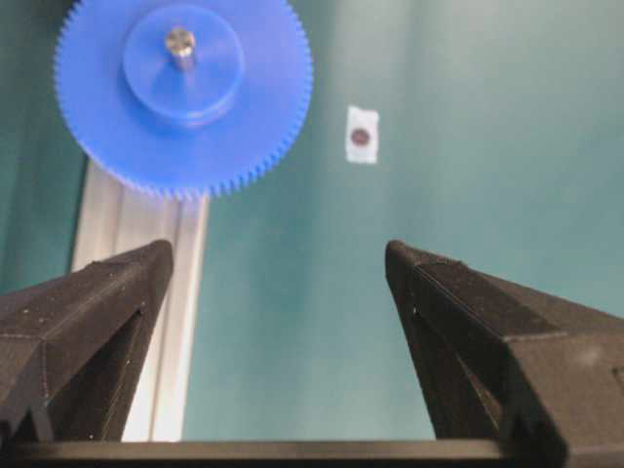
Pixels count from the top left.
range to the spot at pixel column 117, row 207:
33.0 cm
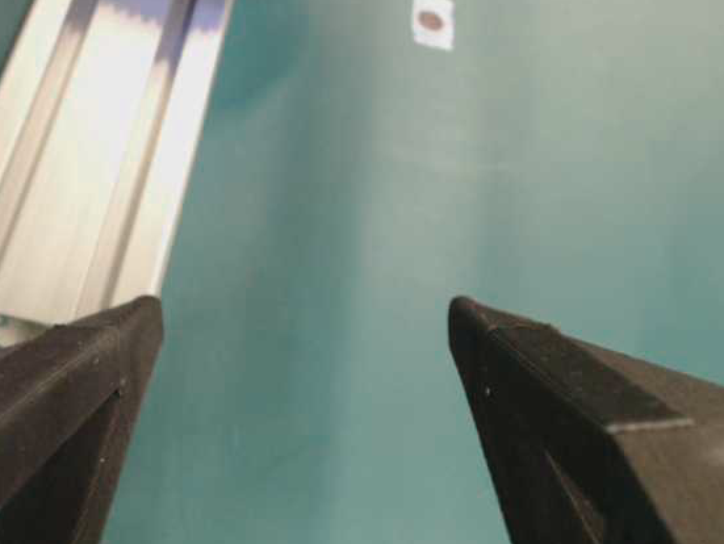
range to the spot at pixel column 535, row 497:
13.2 cm
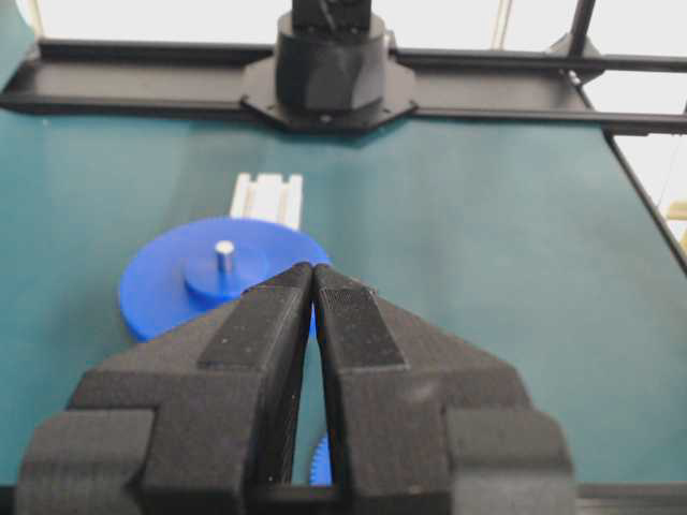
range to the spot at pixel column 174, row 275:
49.6 cm
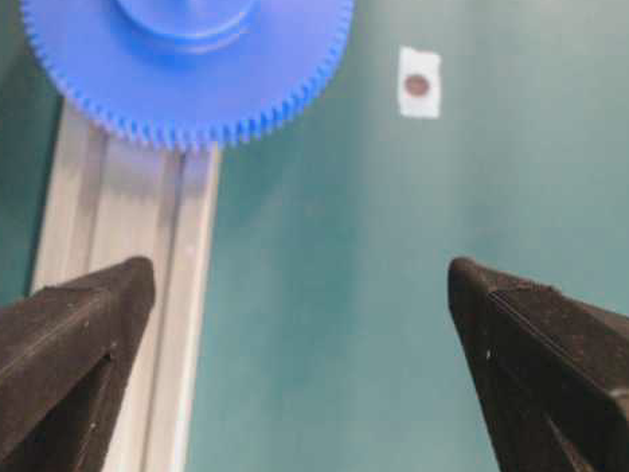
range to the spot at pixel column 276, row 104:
32.1 cm
